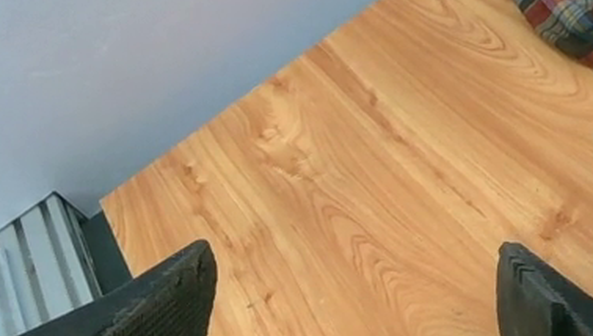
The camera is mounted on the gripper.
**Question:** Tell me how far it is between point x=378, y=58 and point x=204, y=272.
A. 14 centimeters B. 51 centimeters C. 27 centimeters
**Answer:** B

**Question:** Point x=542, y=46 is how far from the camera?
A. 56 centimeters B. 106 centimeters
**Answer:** A

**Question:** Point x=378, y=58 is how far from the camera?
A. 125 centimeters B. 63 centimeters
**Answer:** B

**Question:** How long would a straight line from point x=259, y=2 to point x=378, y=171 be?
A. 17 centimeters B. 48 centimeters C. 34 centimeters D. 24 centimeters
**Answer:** D

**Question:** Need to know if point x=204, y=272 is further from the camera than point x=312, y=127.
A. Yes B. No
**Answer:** B

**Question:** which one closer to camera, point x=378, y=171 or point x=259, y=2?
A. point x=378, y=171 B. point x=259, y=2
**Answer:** A

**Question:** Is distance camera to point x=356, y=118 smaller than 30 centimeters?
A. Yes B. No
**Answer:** B

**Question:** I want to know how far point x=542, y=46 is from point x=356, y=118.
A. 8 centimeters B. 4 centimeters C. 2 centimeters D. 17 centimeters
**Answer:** D

